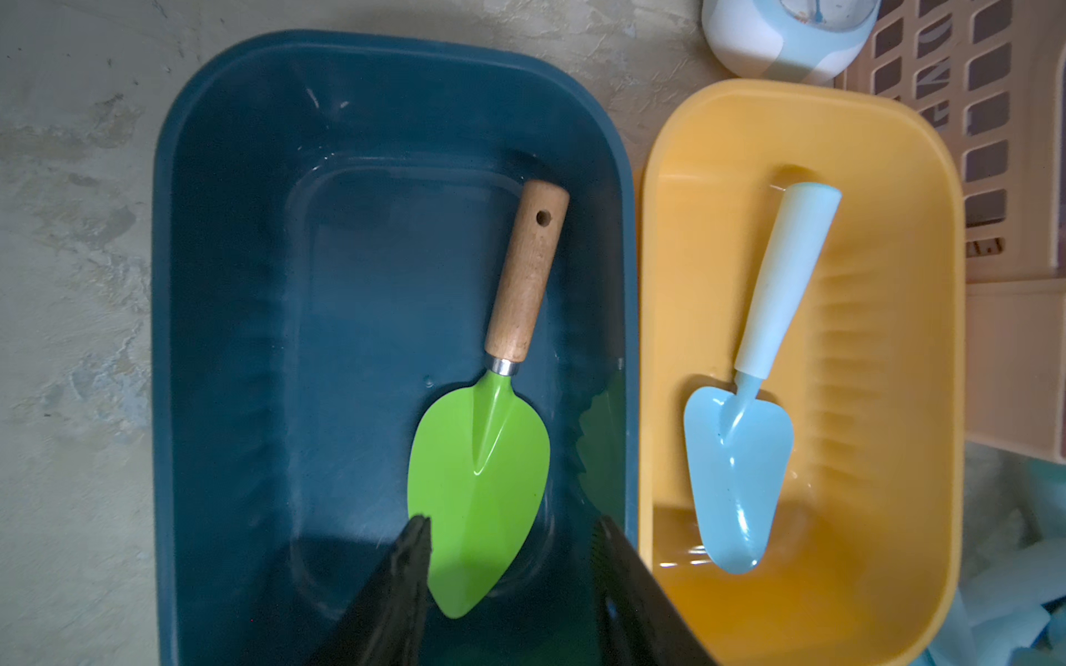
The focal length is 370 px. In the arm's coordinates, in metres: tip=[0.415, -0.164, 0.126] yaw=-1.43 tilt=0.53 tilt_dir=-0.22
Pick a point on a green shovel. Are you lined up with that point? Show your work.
Green shovel: pixel (479, 452)
Spot straight below the gripper: (481, 436)
Error right in the picture ~ -0.001 m
Error up in the picture ~ -0.008 m
Picture right, in the arm's axes = (cos(yaw), sin(yaw)) = (cos(-1.43), sin(-1.43)) = (0.140, -0.990)
Picture up, in the arm's axes = (-sin(yaw), cos(yaw)) = (0.990, 0.140)
Move = error right * picture right + error up * picture up = -0.001 * (0.140, -0.990) + (-0.008) * (0.990, 0.140) = (-0.008, 0.000) m
Goal = tip + move = (0.415, -0.164) + (-0.008, 0.000) = (0.407, -0.164) m
Distance to move = sqrt((-0.008)**2 + 0.000**2) = 0.008 m
Lined up (within 0.02 m)? 0.008 < 0.02, so yes
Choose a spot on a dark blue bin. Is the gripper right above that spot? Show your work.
Dark blue bin: pixel (350, 154)
Spot straight below the gripper: (481, 436)
Error right in the picture ~ -0.063 m
Error up in the picture ~ 0.129 m
Picture right, in the arm's axes = (cos(yaw), sin(yaw)) = (cos(-1.43), sin(-1.43)) = (0.140, -0.990)
Picture up, in the arm's axes = (-sin(yaw), cos(yaw)) = (0.990, 0.140)
Move = error right * picture right + error up * picture up = -0.063 * (0.140, -0.990) + 0.129 * (0.990, 0.140) = (0.119, 0.080) m
Goal = tip + move = (0.415, -0.164) + (0.119, 0.080) = (0.534, -0.084) m
Distance to move = sqrt(0.119**2 + 0.080**2) = 0.143 m
Lined up (within 0.02 m)? 0.143 >= 0.02, so no
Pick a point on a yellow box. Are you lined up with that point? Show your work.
Yellow box: pixel (845, 595)
Spot straight below the gripper: (481, 436)
Error right in the picture ~ 0.187 m
Error up in the picture ~ -0.079 m
Picture right, in the arm's axes = (cos(yaw), sin(yaw)) = (cos(-1.43), sin(-1.43)) = (0.140, -0.990)
Picture up, in the arm's axes = (-sin(yaw), cos(yaw)) = (0.990, 0.140)
Move = error right * picture right + error up * picture up = 0.187 * (0.140, -0.990) + (-0.079) * (0.990, 0.140) = (-0.052, -0.196) m
Goal = tip + move = (0.415, -0.164) + (-0.052, -0.196) = (0.363, -0.360) m
Distance to move = sqrt((-0.052)**2 + (-0.196)**2) = 0.203 m
Lined up (within 0.02 m)? 0.203 >= 0.02, so no
